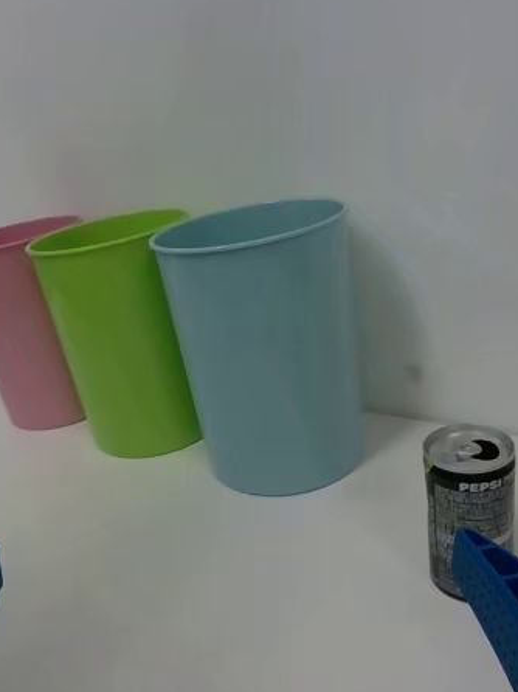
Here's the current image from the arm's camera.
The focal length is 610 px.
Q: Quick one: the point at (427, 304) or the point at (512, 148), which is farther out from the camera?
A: the point at (427, 304)
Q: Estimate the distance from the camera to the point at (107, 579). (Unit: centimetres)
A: 45.0 cm
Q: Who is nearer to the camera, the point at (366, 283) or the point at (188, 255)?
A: the point at (188, 255)
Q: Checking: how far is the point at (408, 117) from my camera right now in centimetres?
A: 49.8 cm
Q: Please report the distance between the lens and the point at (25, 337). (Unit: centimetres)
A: 65.2 cm
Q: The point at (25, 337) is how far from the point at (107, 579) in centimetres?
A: 30.9 cm
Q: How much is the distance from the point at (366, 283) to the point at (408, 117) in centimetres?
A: 14.5 cm
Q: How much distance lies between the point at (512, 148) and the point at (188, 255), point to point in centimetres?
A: 25.2 cm
